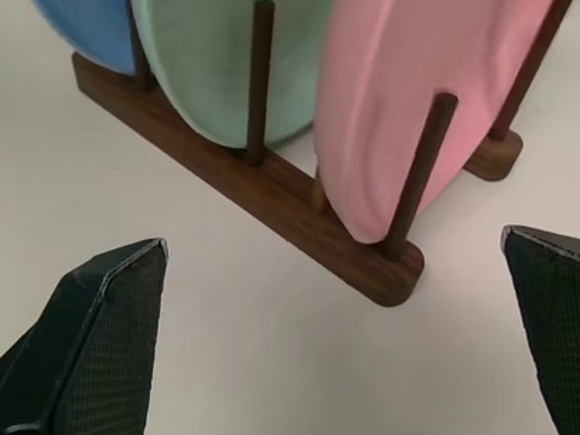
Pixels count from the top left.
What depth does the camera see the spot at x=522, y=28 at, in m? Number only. 0.240
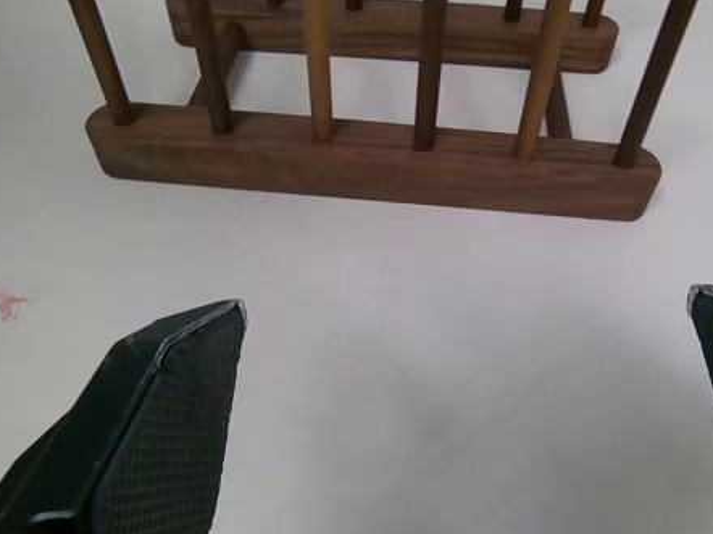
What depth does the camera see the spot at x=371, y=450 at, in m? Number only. 0.166
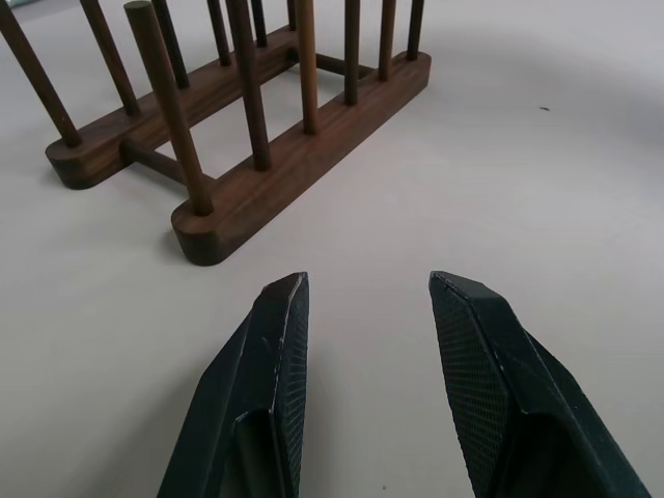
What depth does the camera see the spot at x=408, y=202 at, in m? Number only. 0.195
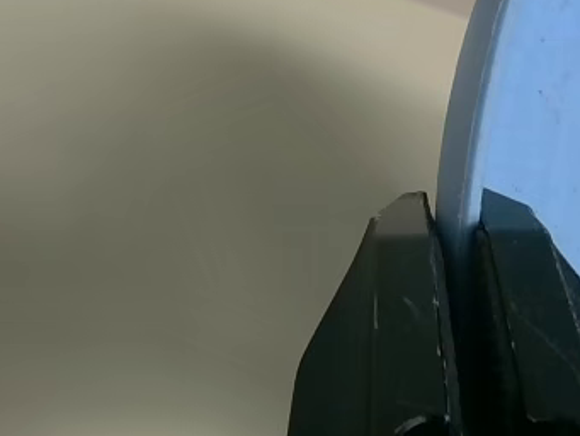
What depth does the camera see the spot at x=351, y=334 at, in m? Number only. 0.069
